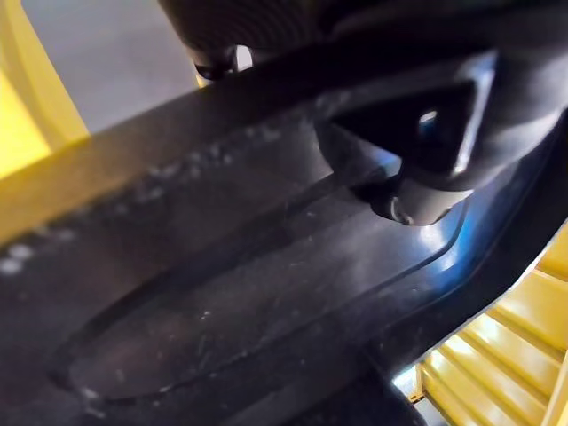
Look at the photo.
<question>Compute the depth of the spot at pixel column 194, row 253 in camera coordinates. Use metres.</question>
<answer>~0.096 metres</answer>
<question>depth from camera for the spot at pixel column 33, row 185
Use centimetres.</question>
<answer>~6.0 centimetres</answer>
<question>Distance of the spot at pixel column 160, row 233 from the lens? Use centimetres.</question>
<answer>~8.1 centimetres</answer>
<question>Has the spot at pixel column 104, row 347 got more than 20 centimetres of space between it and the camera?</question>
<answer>no</answer>
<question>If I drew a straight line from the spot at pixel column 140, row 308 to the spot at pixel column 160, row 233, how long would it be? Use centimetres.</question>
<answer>~3.4 centimetres</answer>
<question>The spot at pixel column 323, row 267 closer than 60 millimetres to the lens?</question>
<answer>no</answer>
